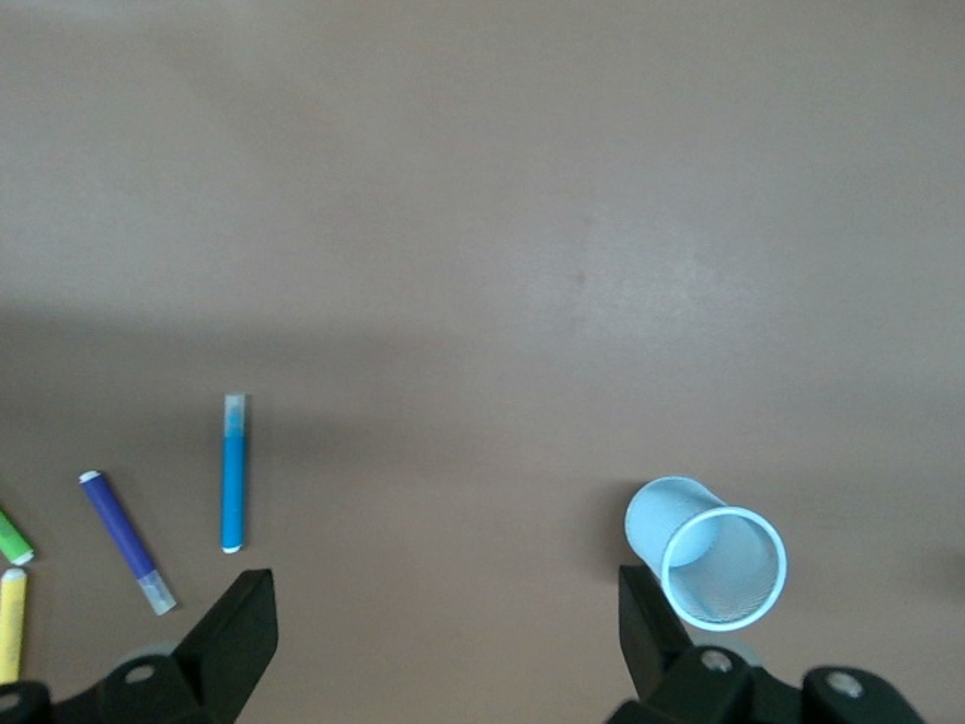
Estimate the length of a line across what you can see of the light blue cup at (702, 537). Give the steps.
True span ≈ 12.3 cm
Endpoints: (661, 478), (757, 617)
Span in the image = √((757 - 661)² + (617 - 478)²) = 169 px
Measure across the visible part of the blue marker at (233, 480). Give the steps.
True span ≈ 13.1 cm
Endpoints: (232, 552), (235, 394)
Span in the image = √((235 - 232)² + (552 - 394)²) = 158 px
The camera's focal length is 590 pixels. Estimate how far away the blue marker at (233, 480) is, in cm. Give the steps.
Depth = focal length · true span / span in the image = 590 · 13.1 / 158 = 48.9 cm
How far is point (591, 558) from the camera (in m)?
0.50
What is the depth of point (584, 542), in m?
0.50
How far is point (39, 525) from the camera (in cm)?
48.4
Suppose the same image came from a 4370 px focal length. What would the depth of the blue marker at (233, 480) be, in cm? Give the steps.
Depth = focal length · true span / span in the image = 4370 · 13.1 / 158 = 362.3 cm
